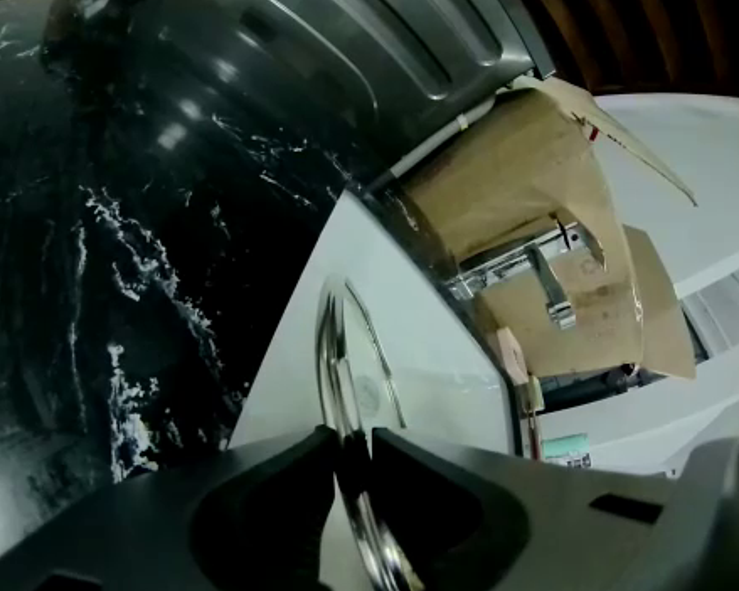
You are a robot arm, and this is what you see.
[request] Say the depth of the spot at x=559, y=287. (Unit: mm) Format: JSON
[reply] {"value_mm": 227}
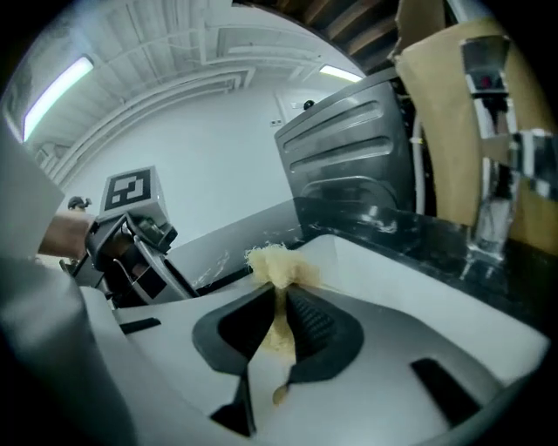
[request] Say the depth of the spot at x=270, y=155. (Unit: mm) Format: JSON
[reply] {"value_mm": 1989}
